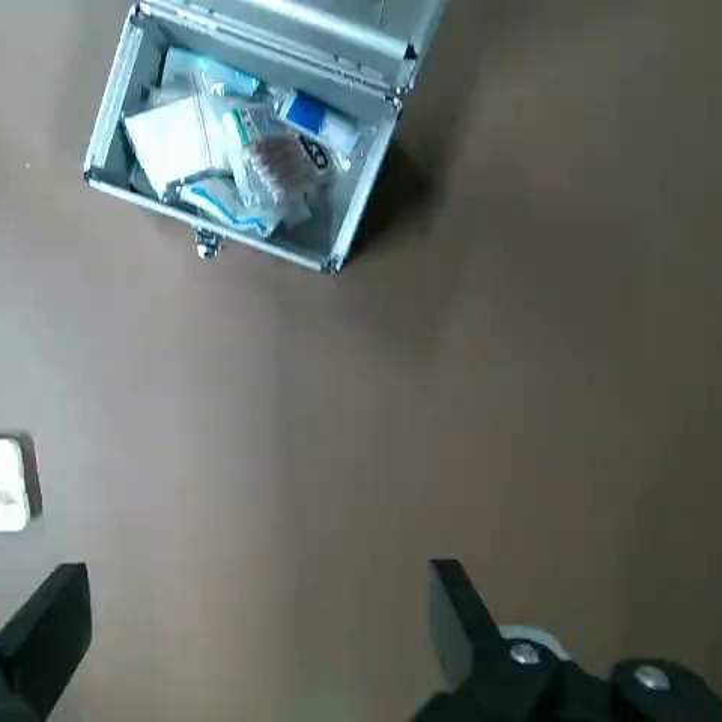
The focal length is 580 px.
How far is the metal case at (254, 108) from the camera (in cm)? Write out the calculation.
Actual span ≈ 25.0 cm
Edges: (111, 66), (387, 147)
Span in the image = sqrt((387 - 111)^2 + (147 - 66)^2) = 288 px
Distance from the camera = focal length * actual span / span in the image = 580 * 25.0 / 288 = 50.3 cm
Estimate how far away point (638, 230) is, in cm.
60.8
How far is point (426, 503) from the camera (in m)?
0.672
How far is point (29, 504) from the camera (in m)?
0.704
